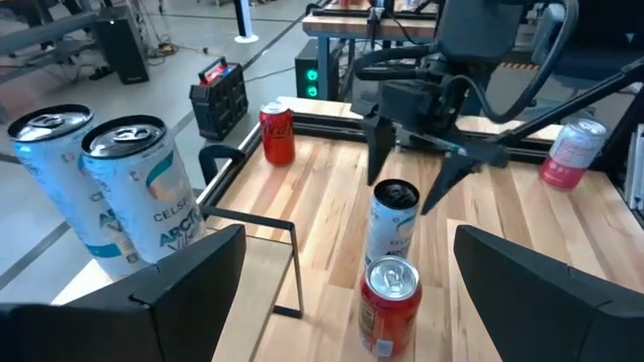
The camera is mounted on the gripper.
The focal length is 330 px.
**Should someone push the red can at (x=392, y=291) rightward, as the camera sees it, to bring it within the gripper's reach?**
No.

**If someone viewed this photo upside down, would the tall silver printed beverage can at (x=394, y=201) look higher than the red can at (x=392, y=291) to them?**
No.

